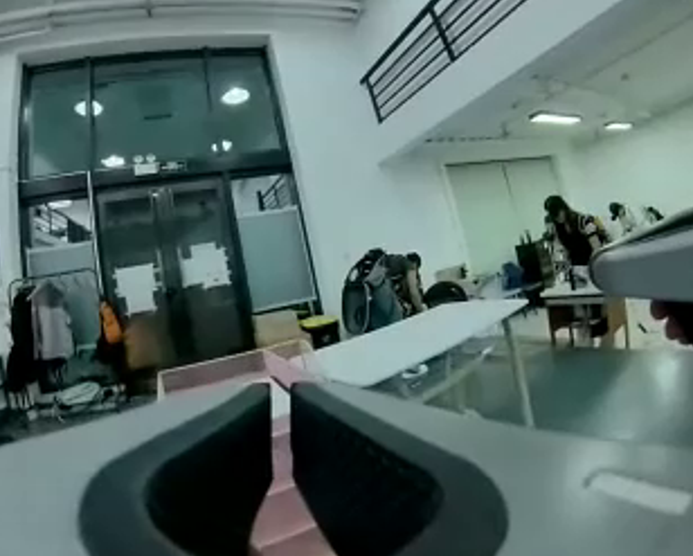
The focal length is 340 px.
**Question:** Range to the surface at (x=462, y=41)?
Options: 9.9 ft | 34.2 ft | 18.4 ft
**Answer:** 9.9 ft

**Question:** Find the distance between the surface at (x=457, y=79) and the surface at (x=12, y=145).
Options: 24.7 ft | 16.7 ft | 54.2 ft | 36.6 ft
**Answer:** 16.7 ft

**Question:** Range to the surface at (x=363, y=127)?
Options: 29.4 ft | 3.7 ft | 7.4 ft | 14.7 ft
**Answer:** 14.7 ft

